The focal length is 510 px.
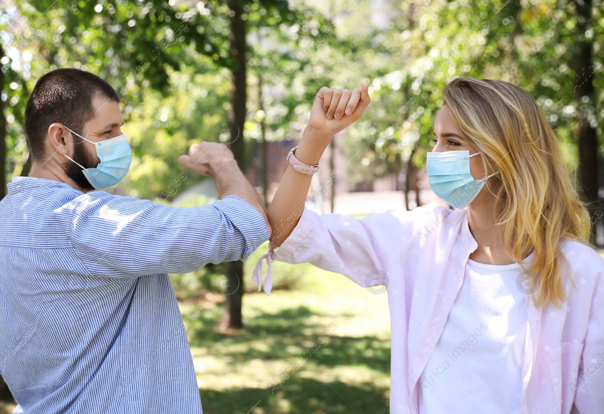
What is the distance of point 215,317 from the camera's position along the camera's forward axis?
859cm

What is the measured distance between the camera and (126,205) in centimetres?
157

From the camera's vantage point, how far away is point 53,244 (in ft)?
5.14

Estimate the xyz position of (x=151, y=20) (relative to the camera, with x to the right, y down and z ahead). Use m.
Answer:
(-1.37, -1.70, 4.65)

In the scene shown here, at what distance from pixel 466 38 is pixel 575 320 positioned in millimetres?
5320

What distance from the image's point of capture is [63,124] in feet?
5.83

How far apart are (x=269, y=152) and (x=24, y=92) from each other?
25328mm

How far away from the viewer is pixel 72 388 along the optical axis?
5.42 feet

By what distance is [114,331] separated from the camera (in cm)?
167

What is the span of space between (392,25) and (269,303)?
1081 centimetres

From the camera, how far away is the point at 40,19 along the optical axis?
238 inches

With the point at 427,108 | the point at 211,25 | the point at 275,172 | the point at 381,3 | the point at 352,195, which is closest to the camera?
the point at 427,108

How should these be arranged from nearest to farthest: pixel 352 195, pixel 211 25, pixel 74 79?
pixel 74 79
pixel 211 25
pixel 352 195

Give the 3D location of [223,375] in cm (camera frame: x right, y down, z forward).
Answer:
(-90, 193, 582)

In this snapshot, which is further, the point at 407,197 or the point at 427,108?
the point at 407,197

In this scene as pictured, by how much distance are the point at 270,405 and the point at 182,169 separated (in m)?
14.6

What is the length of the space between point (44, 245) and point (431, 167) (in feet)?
4.79

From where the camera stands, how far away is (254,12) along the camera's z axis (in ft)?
21.2

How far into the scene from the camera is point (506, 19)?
641cm

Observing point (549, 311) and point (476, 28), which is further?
point (476, 28)

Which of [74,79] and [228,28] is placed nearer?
[74,79]

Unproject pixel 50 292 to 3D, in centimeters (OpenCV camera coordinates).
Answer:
(-79, 27, 160)

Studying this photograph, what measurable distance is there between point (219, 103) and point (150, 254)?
10.8m
